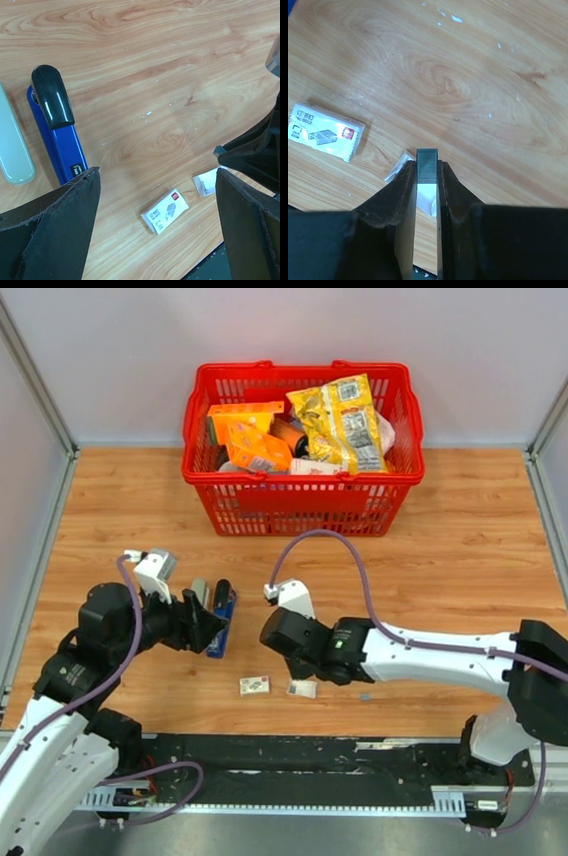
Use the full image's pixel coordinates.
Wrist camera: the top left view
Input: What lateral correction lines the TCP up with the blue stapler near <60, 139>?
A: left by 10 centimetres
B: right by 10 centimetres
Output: A
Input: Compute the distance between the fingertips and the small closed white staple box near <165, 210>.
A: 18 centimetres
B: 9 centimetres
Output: A
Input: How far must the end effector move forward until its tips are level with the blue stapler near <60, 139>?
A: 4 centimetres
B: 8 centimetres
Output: B
